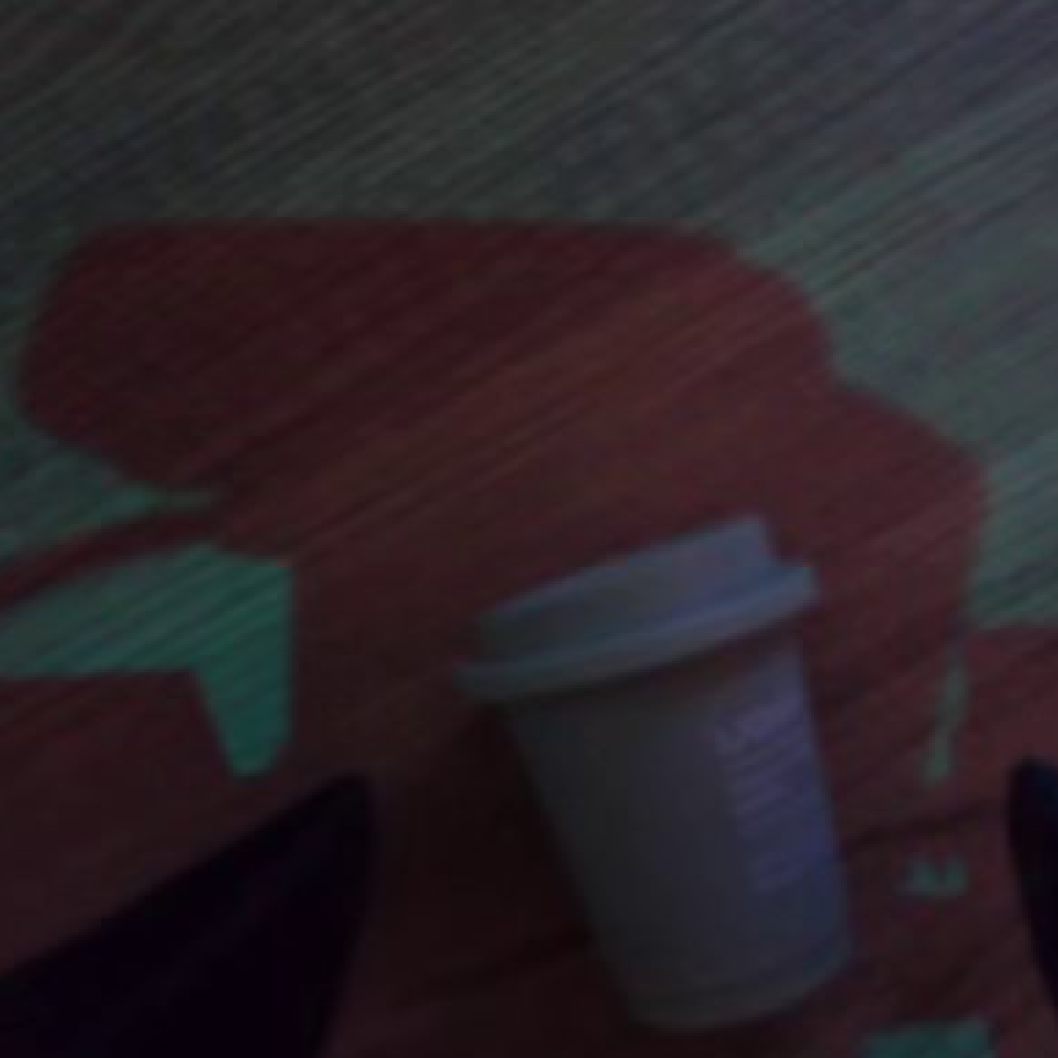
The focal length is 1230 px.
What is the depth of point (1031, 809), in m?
0.119
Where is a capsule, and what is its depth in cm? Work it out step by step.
Location: (683, 782)
Edge pixels: (605, 562), (817, 986)
Span in pixels = sqrt((817 - 605)^2 + (986 - 562)^2) = 474 px
True span ≈ 4.4 cm
Distance from the camera = focal length * true span / span in pixels = 1230 * 4.4 / 474 = 11.4 cm
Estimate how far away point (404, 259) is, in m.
0.147
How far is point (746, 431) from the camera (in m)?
0.148
